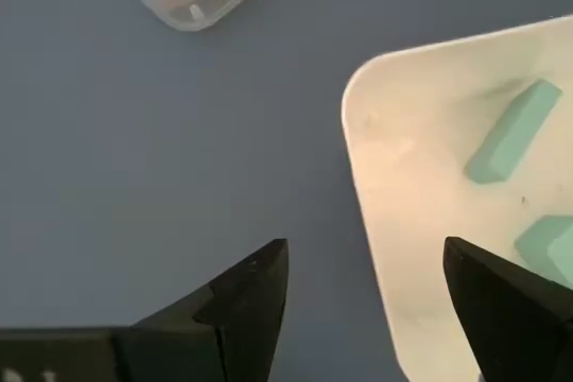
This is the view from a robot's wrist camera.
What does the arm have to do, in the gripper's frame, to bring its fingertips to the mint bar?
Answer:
3.4 in right, 1.0 in up, 3.5 in forward
